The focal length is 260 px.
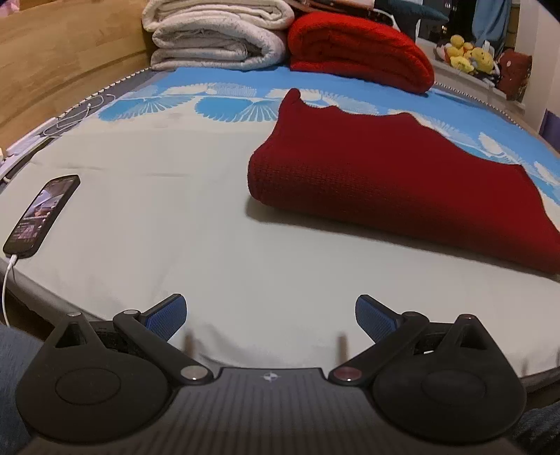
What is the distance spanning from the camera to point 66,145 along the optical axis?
404mm

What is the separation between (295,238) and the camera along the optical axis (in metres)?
0.251

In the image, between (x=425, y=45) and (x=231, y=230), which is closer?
(x=231, y=230)

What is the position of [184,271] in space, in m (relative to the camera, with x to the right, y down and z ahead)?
(-0.078, 0.033, 0.218)

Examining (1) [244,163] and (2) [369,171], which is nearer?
(2) [369,171]

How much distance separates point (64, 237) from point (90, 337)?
0.255 metres

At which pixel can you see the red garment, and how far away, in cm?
(385, 175), 23.5 cm

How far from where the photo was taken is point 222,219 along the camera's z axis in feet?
0.869

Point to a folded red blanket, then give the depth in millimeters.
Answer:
(361, 53), 724 millimeters

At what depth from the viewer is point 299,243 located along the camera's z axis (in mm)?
247

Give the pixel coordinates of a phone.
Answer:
(42, 214)

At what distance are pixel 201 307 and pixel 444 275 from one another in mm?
234

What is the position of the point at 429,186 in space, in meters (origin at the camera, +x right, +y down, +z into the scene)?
(0.166, -0.050, 0.236)

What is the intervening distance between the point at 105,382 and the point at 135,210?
26.2 cm

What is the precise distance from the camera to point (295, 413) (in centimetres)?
4.6

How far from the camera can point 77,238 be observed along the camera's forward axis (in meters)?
0.238

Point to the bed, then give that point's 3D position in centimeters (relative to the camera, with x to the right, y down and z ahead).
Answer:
(147, 217), at (-13.9, -1.8, 26.5)

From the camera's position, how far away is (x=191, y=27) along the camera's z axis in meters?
0.703

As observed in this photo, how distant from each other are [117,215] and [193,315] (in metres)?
0.166

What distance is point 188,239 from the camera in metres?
0.244

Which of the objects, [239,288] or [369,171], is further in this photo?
[369,171]
